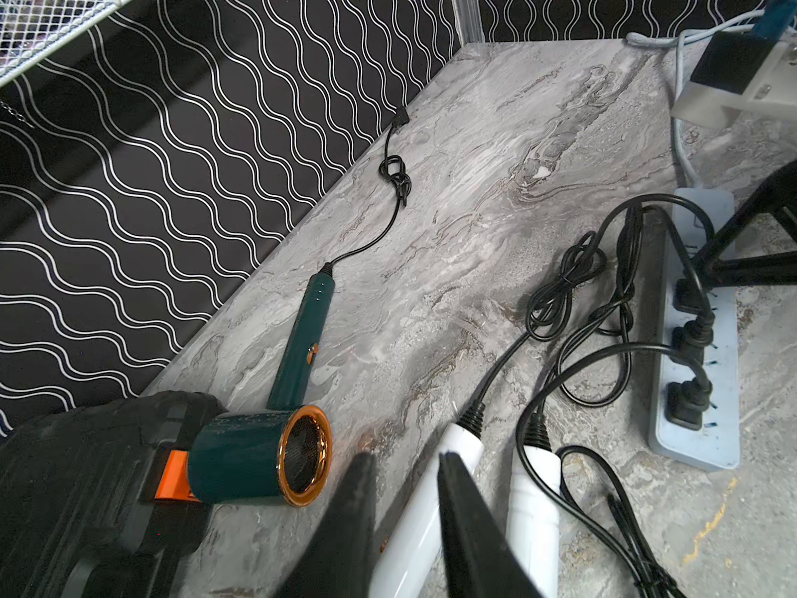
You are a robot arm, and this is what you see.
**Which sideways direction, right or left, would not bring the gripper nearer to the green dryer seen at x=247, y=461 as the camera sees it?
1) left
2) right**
2

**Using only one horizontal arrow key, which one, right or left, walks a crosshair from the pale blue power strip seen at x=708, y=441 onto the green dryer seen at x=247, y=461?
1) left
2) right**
1

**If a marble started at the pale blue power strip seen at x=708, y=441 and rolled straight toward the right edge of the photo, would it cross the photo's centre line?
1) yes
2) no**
2

